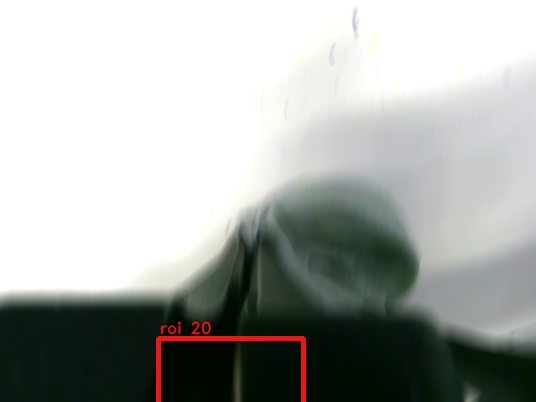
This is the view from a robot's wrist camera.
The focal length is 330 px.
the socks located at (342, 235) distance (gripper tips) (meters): 0.041
